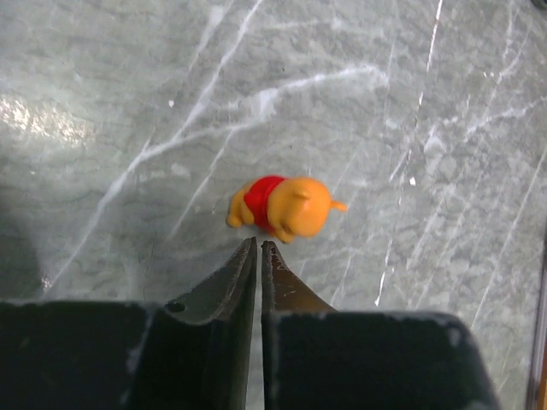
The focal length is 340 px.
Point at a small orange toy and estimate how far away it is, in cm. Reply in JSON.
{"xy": [289, 208], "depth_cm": 12.9}
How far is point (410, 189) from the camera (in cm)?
22.7
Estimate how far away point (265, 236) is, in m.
0.173
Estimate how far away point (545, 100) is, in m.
0.320
